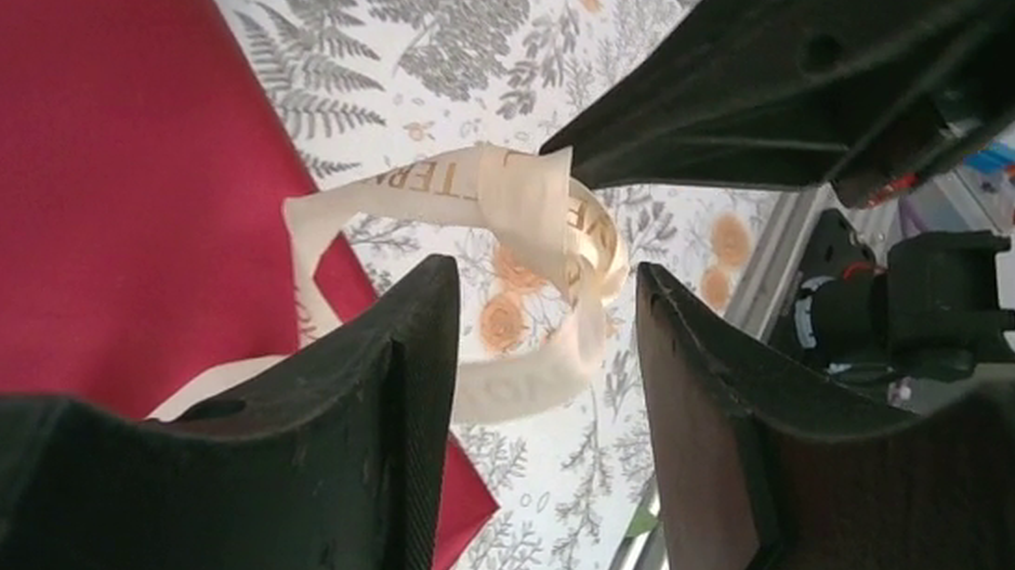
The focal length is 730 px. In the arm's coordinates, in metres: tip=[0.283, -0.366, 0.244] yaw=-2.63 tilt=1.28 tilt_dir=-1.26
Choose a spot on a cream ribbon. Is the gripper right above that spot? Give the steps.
Cream ribbon: at (523, 197)
Where the gripper would land: (272, 368)
Offset right in the image ≈ 0.010 m
Offset up in the image ≈ 0.026 m
Image right, in the arm's axes = (cos(yaw), sin(yaw)) = (cos(-2.63), sin(-2.63)) = (-0.872, -0.490)
Image up, in the arm's axes = (-sin(yaw), cos(yaw)) = (0.490, -0.872)
Move = offset right · image right + offset up · image up = 0.010 · (-0.872, -0.490) + 0.026 · (0.490, -0.872) = (0.004, -0.028) m
Target = tip + move = (0.283, -0.366) + (0.004, -0.028) = (0.287, -0.394) m
Distance to move = √(0.004² + (-0.028)²) = 0.028 m
Lined up (within 0.02 m)? 0.028 ≥ 0.02, so no
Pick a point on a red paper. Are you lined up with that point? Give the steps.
Red paper: at (127, 162)
Where the gripper would land: (272, 368)
Offset right in the image ≈ -0.075 m
Offset up in the image ≈ 0.071 m
Image right, in the arm's axes = (cos(yaw), sin(yaw)) = (cos(-2.63), sin(-2.63)) = (-0.872, -0.490)
Image up, in the arm's axes = (-sin(yaw), cos(yaw)) = (0.490, -0.872)
Move = offset right · image right + offset up · image up = -0.075 · (-0.872, -0.490) + 0.071 · (0.490, -0.872) = (0.100, -0.025) m
Target = tip + move = (0.283, -0.366) + (0.100, -0.025) = (0.383, -0.391) m
Distance to move = √(0.100² + (-0.025)²) = 0.103 m
Lined up (within 0.02 m)? 0.103 ≥ 0.02, so no
